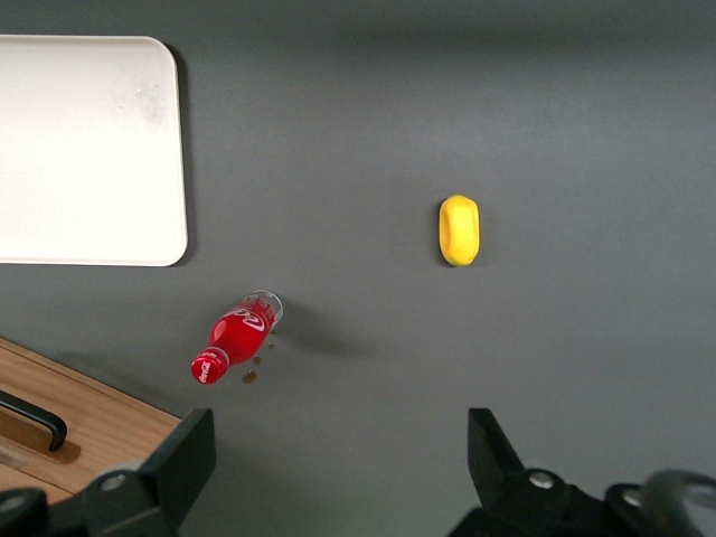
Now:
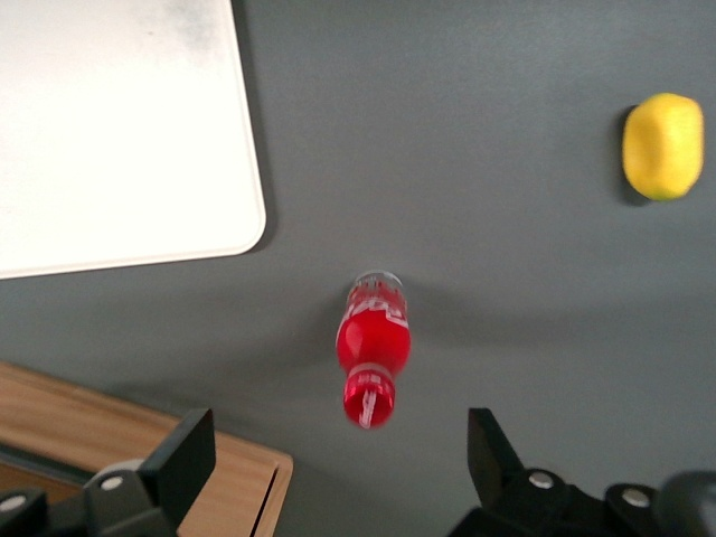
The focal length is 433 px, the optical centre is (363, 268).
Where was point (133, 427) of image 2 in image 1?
[69, 385]
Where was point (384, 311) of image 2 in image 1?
[243, 317]
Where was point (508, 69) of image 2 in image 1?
[364, 164]
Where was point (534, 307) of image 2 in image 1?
[374, 330]
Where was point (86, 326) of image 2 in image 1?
[45, 305]
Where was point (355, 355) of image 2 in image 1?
[214, 341]
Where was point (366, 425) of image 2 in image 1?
[203, 383]
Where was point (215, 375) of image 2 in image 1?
[138, 353]
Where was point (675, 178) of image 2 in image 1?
[458, 252]
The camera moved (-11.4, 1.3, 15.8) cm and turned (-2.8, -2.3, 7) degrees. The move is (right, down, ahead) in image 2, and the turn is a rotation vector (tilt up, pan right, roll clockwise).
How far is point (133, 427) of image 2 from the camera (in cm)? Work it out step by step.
In image 1: (69, 385)
Lens distortion: small
Without the rotation = (69, 385) rotated by (2.8, 2.3, -7) degrees = (112, 392)
Parallax in y = 392 - 427 = -35 px
Pixels from centre = 392 - 268 = 124 px
Depth = (focal length * move down - pixels from centre * move ahead) / parallax = (433 * 1.3 - 124 * 15.8) / (-35) = (562.9 - 1959.2) / (-35) = -1396.3 / (-35) = 39.9 cm
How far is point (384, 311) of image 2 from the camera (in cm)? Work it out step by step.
In image 1: (243, 317)
Lens distortion: small
Without the rotation = (243, 317) rotated by (2.8, 2.3, -7) degrees = (267, 308)
Parallax in x = 267 - 384 = -117 px
Pixels from centre = 267 - 363 = -96 px
Depth = (focal length * move right - pixels from centre * move ahead) / parallax = (433 * (-11.4) - (-96) * 15.8) / (-117) = (-4936.2 - (-1516.8)) / (-117) = -3419.4 / (-117) = 29.2 cm
